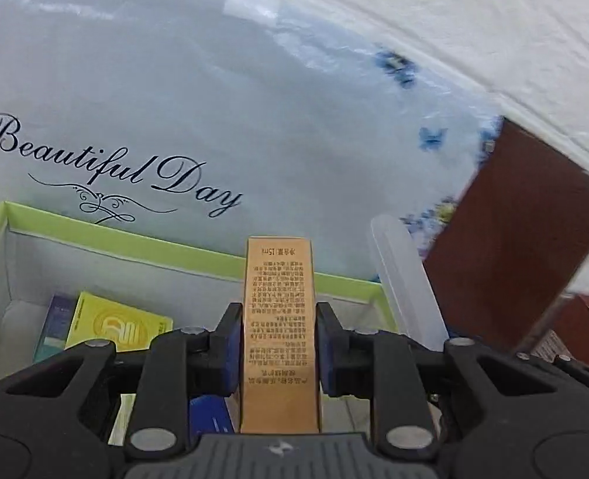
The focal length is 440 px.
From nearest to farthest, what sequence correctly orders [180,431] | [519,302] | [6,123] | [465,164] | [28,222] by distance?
[180,431]
[6,123]
[28,222]
[465,164]
[519,302]

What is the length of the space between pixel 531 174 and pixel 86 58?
321 mm

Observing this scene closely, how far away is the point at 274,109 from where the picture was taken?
0.239 meters

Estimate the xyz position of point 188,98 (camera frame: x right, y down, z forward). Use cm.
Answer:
(-5.8, -7.7, 22.6)

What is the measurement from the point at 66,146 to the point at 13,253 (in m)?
0.085

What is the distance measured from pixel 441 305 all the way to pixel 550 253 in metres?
0.121

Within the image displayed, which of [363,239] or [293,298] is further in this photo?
[363,239]

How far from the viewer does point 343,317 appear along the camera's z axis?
33.5cm

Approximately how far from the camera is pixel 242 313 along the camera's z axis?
138mm

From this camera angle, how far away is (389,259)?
15.8cm

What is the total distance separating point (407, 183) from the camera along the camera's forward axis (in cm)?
28.6

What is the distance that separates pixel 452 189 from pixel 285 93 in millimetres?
142

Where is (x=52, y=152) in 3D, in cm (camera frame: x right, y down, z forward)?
(-14.4, -5.0, 22.7)

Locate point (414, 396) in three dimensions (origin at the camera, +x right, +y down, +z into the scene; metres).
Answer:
(0.022, 0.029, 0.075)

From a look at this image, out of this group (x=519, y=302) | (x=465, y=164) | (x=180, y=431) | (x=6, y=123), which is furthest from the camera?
(x=519, y=302)

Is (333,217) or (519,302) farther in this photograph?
(519,302)

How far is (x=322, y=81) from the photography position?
0.769ft

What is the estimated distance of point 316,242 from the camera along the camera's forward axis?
0.986 ft

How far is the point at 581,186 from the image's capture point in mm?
326

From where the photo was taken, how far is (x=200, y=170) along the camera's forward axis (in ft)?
0.828

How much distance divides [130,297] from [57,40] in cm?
17.3

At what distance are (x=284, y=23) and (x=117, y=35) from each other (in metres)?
0.090

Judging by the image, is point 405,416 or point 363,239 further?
point 363,239
